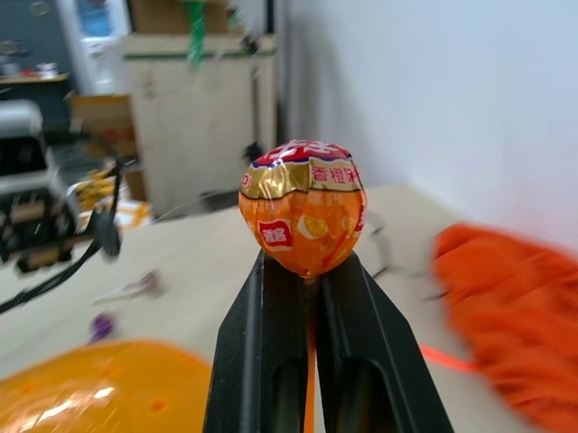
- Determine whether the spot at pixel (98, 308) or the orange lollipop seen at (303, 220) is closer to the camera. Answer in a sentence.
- The closer one is the orange lollipop seen at (303, 220).
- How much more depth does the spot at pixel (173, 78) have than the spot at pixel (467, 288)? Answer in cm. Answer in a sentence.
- My estimate is 51.8 cm.
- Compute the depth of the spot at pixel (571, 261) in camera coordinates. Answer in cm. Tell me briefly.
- Maybe 42.0 cm.
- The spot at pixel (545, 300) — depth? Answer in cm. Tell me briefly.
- About 35.6 cm from the camera.
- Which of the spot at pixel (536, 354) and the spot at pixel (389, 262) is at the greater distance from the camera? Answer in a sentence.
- I think the spot at pixel (389, 262).
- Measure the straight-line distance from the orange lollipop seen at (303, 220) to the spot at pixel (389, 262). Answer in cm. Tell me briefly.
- Straight line: 49.2 cm.
